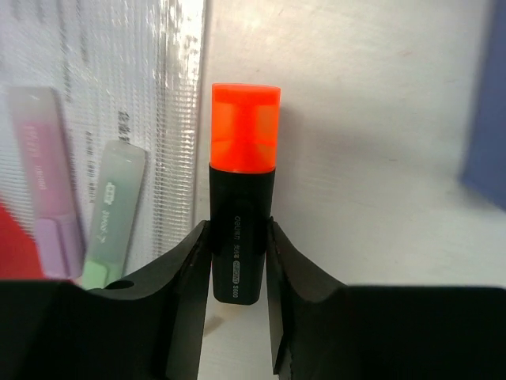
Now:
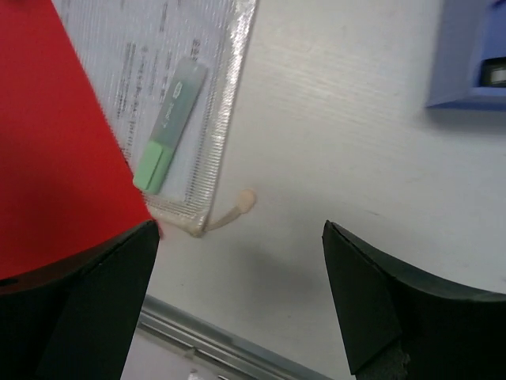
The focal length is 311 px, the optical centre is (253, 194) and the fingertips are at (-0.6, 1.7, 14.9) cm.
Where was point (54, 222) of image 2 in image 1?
out of view
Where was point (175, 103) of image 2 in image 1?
[111, 210]
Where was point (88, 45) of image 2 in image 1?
out of view
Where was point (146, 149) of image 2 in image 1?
[86, 271]
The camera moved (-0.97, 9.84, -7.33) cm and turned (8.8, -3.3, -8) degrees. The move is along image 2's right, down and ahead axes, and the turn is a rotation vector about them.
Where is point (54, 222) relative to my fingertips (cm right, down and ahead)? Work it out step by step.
Match in image 1: out of view, so can't triangulate
Depth by eye ≈ 29.8 cm
Right of the camera ≈ -19.3 cm
Down from the camera ≈ 2.7 cm
From the fingertips = (right, down, depth) − fingertips = (-19.3, 2.7, 29.8) − (-0.6, 1.7, 14.9) = (-18.7, 1.0, 14.9) cm
Would closing now pinch that exact spot? no
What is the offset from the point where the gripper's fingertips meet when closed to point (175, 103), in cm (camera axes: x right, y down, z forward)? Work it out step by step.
Match in image 1: (111, 210)
Lens distortion: small
Corrected for the turn = (111, 210) rotated by (-8.8, 3.3, 8) degrees = (126, 239)
Disparity in y = 239 − 103 = 136 px
Pixels from centre = 239 − 194 = 45 px
Depth = (focal length × move down − pixels from centre × move ahead) / disparity = (311 × 9.84 − 45 × (-7.33)) / 136 = (3060.24 − (-329.85)) / 136 = 3390.09 / 136 = 24.9 cm
Right of the camera = (x − centre x) × depth / focal length = (175 − 253) × 24.9 / 311 = -6.2 cm
Down from the camera = (y − centre y) × depth / focal length = (103 − 194) × 24.9 / 311 = -7.3 cm
From the fingertips = (right, down, depth) − fingertips = (-6.2, -7.3, 24.9) − (-0.6, 1.7, 14.9) = (-5.6, -9.0, 10.0) cm
Would closing now pinch that exact spot? no
